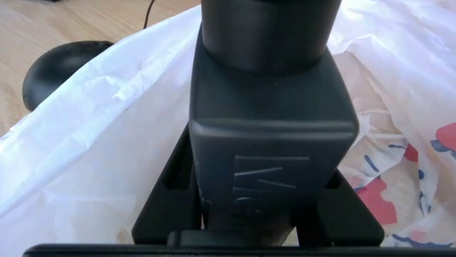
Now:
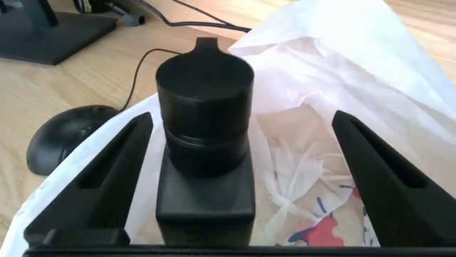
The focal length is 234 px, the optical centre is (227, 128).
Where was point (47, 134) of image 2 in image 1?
[45, 67]
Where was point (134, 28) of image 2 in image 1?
out of view
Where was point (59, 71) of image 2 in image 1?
[60, 8]
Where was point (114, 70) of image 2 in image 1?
[122, 10]
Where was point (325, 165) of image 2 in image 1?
[371, 122]
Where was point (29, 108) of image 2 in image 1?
[26, 44]
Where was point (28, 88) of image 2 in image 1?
[25, 23]
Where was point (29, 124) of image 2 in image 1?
[26, 61]
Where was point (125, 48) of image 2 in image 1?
out of view
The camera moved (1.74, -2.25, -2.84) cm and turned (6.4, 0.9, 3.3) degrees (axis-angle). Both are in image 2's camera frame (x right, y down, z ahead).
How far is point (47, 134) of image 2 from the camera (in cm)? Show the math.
Same point in image 1: (45, 67)
Lens distortion: small
Corrected for the turn = (45, 67) rotated by (-6.4, -0.9, -3.3) degrees = (40, 104)
Parallax in y = 104 - 134 = -30 px
Pixels from centre = 104 - 128 = -24 px
Depth = (focal length * move down - pixels from centre * move ahead) / parallax = (234 * (-2.25) - (-24) * (-2.84)) / (-30) = (-526.5 - 68.16) / (-30) = -594.66 / (-30) = 19.8 cm
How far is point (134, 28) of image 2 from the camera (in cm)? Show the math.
Same point in image 1: out of view, so can't triangulate
Depth by eye: about 43.7 cm
